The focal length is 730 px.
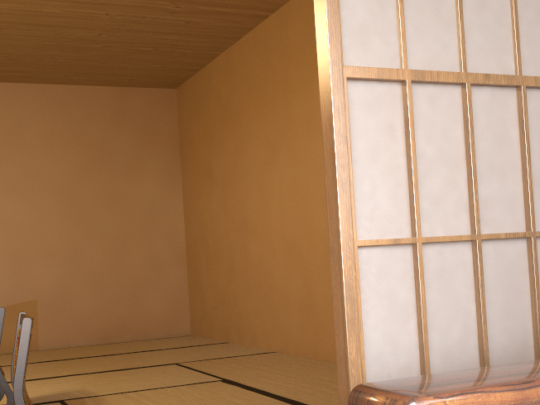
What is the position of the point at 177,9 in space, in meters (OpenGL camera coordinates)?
(-0.65, 1.35, -5.24)

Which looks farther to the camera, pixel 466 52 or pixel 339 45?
pixel 466 52

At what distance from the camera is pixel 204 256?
6.88m

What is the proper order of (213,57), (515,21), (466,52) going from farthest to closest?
1. (213,57)
2. (466,52)
3. (515,21)

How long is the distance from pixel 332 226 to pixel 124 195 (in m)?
6.07

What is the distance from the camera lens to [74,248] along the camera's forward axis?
22.5 ft

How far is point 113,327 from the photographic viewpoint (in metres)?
6.96

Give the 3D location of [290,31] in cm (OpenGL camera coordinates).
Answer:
(14, 120, -525)

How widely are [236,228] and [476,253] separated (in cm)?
486

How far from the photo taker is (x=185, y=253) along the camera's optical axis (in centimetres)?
736

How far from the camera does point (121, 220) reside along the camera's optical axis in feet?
23.3

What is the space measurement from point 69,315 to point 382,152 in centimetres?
477

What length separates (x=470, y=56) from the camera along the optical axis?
319cm

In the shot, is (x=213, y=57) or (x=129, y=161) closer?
(x=213, y=57)

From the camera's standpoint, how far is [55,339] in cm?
670

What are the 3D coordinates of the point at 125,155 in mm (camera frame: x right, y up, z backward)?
(-1421, 464, -7190)

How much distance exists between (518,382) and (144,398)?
3229 millimetres

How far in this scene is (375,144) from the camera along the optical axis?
295cm

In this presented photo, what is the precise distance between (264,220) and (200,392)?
2.02m

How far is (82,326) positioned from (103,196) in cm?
127

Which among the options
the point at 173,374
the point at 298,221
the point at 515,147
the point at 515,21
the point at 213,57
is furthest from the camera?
the point at 213,57

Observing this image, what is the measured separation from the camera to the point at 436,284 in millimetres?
2736
